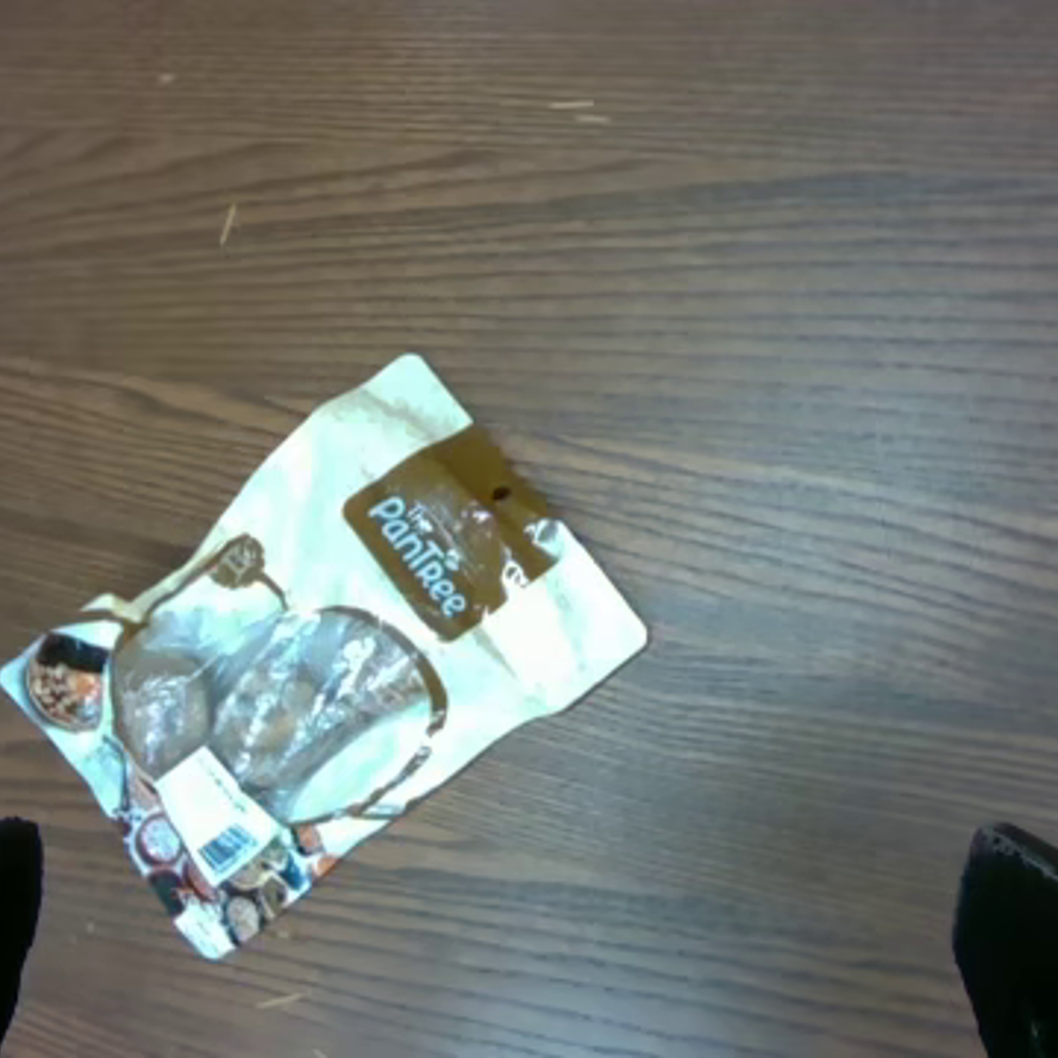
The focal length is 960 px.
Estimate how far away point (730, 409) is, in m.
0.37
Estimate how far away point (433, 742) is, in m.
0.37
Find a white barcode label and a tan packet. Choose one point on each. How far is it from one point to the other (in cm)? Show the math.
White barcode label: pixel (227, 827), depth ≈ 38.4 cm
Tan packet: pixel (392, 615), depth ≈ 36.9 cm
Gap across the image ≈ 11.1 cm
Depth gap = 38.4 - 36.9 = 1.5 cm
Distance = √(gap across the image² + depth gap²) = √(11.1² + 1.5²) = 11.2 cm
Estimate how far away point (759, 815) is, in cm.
34.9
